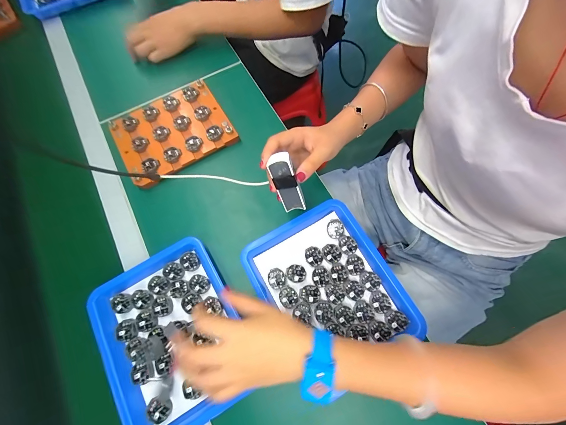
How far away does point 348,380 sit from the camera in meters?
0.24

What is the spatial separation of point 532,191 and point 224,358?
30.7 centimetres

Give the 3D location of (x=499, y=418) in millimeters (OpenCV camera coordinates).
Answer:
(188, 179, 218)

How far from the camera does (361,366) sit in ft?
0.80

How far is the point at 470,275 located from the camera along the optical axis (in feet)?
1.35

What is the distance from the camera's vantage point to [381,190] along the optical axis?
0.48 meters

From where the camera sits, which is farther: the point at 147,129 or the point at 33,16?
the point at 33,16

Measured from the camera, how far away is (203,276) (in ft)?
1.20

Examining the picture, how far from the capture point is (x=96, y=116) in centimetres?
64.9

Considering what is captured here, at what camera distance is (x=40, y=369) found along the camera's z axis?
108.3 cm

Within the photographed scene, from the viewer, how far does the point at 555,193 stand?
0.638ft

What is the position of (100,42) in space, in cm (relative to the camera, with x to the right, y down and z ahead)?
(-41.5, -38.8, 57.1)

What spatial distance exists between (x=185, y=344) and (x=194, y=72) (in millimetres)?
548

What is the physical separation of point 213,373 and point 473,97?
13.75 inches

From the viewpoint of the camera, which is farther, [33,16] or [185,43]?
[33,16]

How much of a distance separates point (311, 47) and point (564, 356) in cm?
72.0

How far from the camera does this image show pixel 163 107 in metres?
0.45

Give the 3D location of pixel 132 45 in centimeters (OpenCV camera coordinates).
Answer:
(-27.7, -30.8, 46.3)

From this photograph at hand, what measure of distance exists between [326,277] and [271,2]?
51.3cm

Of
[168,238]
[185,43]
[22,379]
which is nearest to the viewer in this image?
[168,238]

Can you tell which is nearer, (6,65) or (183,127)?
(183,127)

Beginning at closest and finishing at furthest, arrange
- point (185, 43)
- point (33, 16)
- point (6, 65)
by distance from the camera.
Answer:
point (185, 43) → point (33, 16) → point (6, 65)

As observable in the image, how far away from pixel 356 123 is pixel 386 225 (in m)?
0.22
